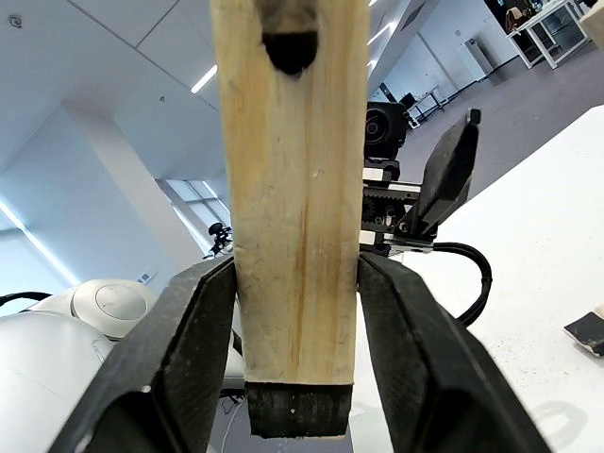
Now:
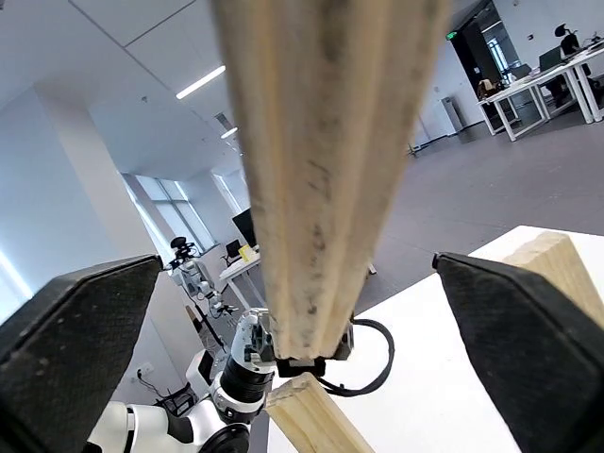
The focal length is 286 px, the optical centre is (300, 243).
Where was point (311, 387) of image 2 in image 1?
moved
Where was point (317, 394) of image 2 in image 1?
moved
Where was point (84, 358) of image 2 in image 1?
on the gripper
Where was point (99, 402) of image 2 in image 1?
on the gripper
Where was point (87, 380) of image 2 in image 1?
on the gripper
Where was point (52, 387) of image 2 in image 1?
on the gripper
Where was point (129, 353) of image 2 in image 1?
on the gripper
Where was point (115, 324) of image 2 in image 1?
on the gripper
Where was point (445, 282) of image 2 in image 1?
on the gripper
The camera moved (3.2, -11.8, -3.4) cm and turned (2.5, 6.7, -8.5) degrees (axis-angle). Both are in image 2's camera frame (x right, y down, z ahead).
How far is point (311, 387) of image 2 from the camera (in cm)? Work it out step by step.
In image 1: it moved, so can't triangulate
Depth by eye ≈ 19.0 cm
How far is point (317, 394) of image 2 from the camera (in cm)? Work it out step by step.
In image 1: it moved, so can't triangulate
Depth by eye ≈ 19.0 cm
